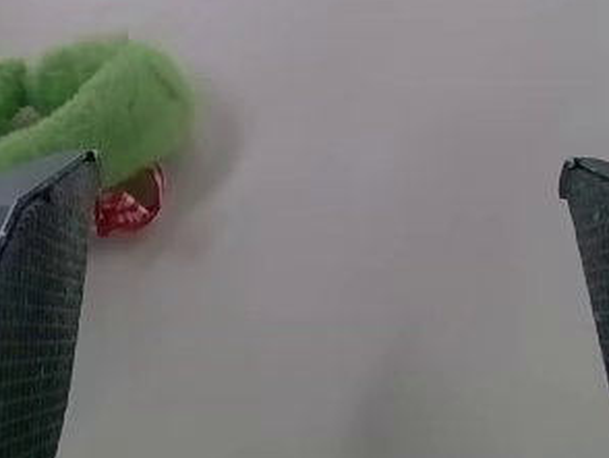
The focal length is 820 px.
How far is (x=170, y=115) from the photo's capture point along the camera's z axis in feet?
0.576

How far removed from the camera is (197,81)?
0.202m

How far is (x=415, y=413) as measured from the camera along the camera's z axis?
13.6cm

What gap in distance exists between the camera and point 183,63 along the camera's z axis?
206mm

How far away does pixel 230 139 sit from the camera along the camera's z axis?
19.0 centimetres

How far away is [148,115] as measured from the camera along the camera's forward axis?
0.565 feet

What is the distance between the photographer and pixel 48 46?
214 mm

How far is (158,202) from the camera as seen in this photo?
0.584 feet
